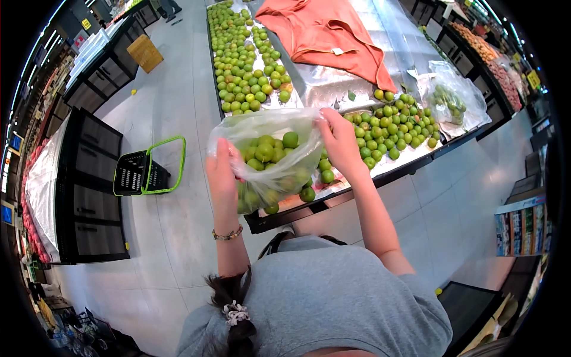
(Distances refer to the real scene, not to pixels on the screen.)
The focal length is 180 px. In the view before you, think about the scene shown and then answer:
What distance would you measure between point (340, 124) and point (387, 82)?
19.09 inches

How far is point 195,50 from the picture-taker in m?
2.142

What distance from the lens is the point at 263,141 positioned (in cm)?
39.1

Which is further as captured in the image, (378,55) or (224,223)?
(378,55)

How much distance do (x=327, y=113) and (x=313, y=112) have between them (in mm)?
23

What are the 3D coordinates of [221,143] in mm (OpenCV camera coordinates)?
(-92, -54, 270)

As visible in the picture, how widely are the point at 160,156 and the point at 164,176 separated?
0.471 meters

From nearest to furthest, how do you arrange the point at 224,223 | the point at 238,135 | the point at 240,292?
the point at 240,292
the point at 224,223
the point at 238,135

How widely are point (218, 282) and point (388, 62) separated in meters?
0.847

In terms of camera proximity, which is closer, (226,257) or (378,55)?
(226,257)

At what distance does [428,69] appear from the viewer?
53.7cm

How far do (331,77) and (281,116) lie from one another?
359 millimetres

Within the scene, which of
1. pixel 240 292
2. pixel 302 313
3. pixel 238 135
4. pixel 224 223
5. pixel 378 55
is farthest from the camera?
pixel 378 55

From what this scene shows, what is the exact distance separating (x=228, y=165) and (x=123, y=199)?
224.6 cm

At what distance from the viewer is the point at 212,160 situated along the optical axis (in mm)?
269

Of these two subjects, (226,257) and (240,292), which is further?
(226,257)

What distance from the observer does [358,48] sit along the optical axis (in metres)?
0.493

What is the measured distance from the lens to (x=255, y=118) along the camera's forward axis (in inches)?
12.33

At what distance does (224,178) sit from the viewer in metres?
0.269

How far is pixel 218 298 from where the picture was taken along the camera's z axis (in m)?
0.186

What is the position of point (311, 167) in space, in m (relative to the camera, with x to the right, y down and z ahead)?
(0.067, -0.024, 0.394)

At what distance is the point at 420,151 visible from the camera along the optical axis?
531 mm

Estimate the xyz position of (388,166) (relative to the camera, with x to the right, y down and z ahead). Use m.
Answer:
(0.343, -0.040, 0.516)
